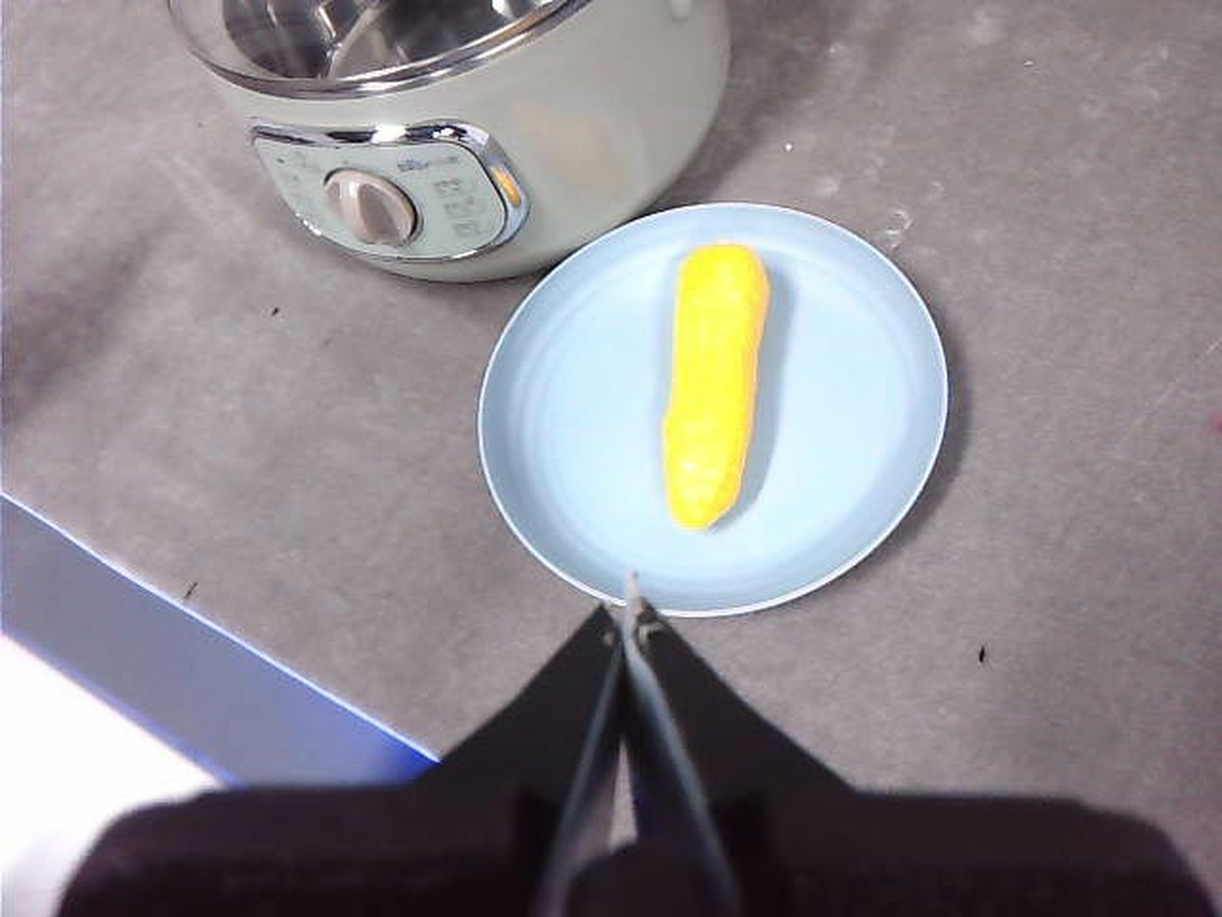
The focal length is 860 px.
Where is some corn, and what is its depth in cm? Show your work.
Location: (715, 381)
Opposite edges: (696, 530), (728, 243)
Apparent size = √((728 - 696)² + (530 - 243)²) = 289 px
True size ≈ 12.9 cm
Depth = focal length × true size / apparent size = 860 × 12.9 / 289 = 38.4 cm
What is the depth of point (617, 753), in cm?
12.5
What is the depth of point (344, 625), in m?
0.381
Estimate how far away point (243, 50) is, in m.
0.385
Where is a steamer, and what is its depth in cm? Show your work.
Location: (556, 136)
Opposite edges: (251, 141), (701, 141)
Apparent size = 701 - 251 = 450 px
True size ≈ 20.6 cm
Depth = focal length × true size / apparent size = 860 × 20.6 / 450 = 39.4 cm
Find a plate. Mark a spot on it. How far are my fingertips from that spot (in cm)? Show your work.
Where the fingertips would meet: pixel (625, 622), depth ≈ 13.4 cm
Plate: pixel (556, 402), depth ≈ 40.5 cm
Ahead = object depth - fingertip depth = 40.5 - 13.4 = 27.1 cm
Right of the fingertips ≈ -3.3 cm
Down from the fingertips ≈ -5.1 cm
Straight-line distance = √(ahead² + right² + down²) = √(27.1² + (-3.3)² + (-5.1)²) = 27.8 cm
